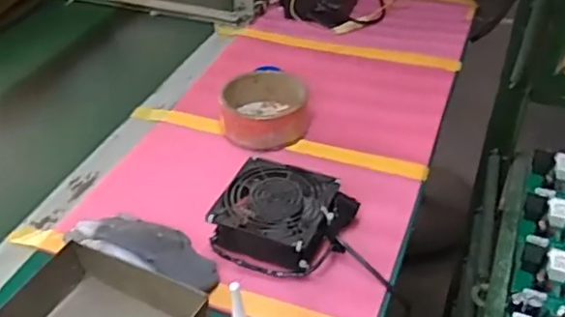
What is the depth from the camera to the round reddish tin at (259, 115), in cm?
85.7
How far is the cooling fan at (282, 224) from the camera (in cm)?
68.6
